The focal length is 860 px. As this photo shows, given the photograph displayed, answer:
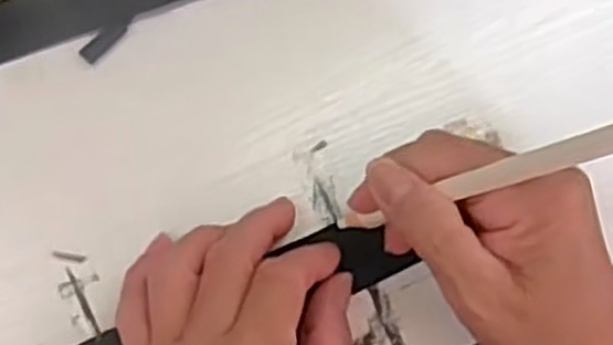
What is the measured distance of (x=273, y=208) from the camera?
0.368m

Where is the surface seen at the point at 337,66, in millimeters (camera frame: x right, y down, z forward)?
(14, -49, 399)

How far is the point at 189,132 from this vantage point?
0.383 m

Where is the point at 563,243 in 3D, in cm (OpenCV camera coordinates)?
(9.1, 2.5, 32.1)

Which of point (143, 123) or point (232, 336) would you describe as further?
point (143, 123)

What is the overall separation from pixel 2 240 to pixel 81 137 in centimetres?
5.6

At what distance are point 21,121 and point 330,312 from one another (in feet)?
0.526

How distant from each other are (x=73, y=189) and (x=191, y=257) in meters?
0.072

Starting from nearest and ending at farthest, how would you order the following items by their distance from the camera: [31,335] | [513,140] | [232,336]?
[232,336] < [31,335] < [513,140]

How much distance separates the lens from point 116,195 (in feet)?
1.229

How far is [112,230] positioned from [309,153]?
0.094 metres

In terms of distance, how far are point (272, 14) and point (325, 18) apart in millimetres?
25

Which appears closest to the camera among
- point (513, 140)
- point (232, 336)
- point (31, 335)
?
point (232, 336)

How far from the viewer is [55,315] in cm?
36.1

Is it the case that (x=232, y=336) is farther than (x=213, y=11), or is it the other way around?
(x=213, y=11)

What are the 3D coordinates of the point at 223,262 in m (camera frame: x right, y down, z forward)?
(-0.033, 0.035, 0.338)

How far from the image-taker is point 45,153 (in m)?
0.375

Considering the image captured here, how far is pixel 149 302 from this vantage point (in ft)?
1.100

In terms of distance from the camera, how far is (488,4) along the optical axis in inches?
16.44

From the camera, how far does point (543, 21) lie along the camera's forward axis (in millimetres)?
418

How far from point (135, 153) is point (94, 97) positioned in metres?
0.032

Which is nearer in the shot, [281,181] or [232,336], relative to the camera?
[232,336]

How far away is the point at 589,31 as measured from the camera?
41.8 centimetres
